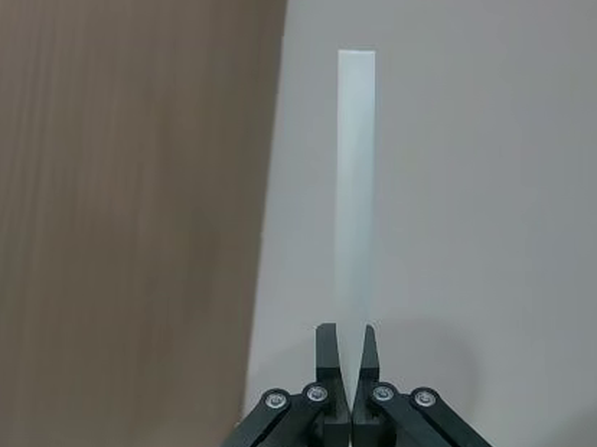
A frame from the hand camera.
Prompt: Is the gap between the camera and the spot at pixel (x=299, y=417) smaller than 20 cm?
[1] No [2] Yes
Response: 2

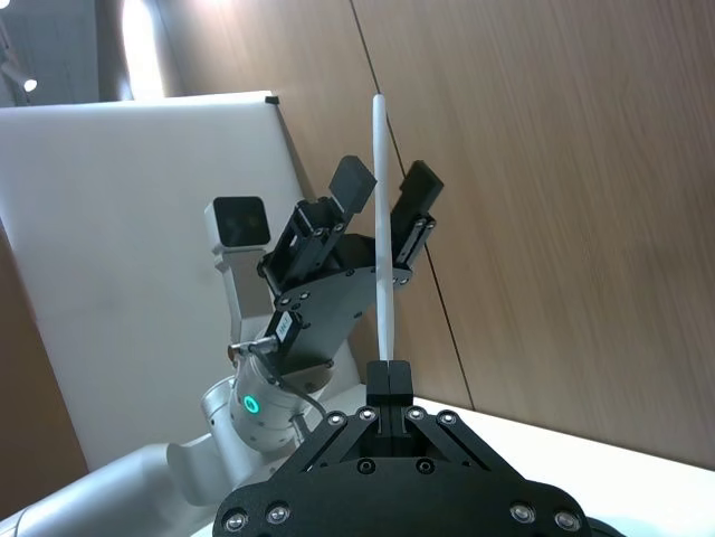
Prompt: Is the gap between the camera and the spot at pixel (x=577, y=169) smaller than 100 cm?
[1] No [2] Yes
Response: 2

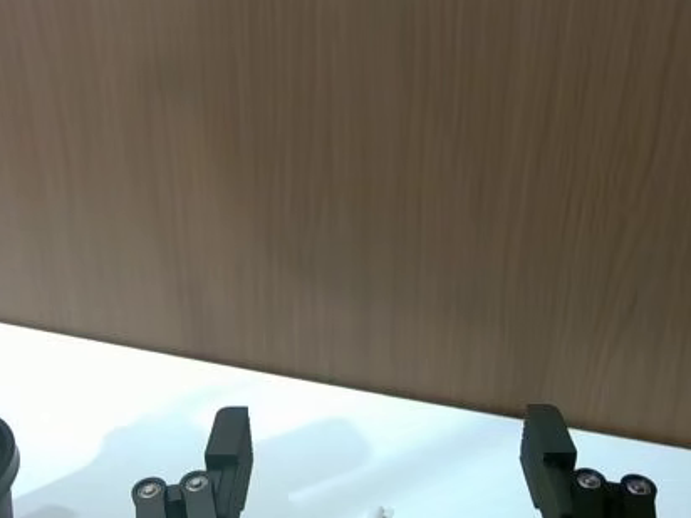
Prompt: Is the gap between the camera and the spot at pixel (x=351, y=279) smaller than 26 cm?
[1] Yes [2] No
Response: 2

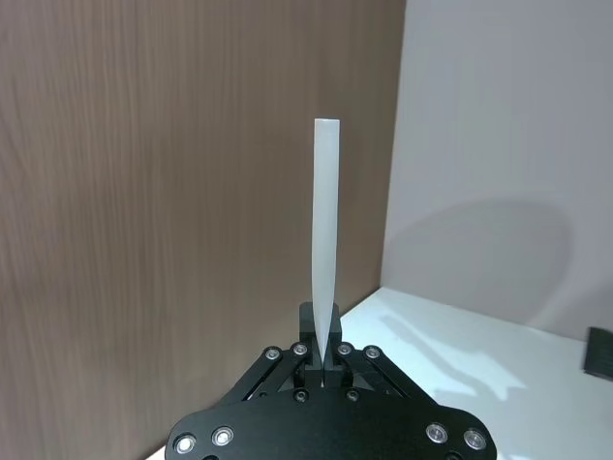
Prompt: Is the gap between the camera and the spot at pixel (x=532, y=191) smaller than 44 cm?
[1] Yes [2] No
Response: 2

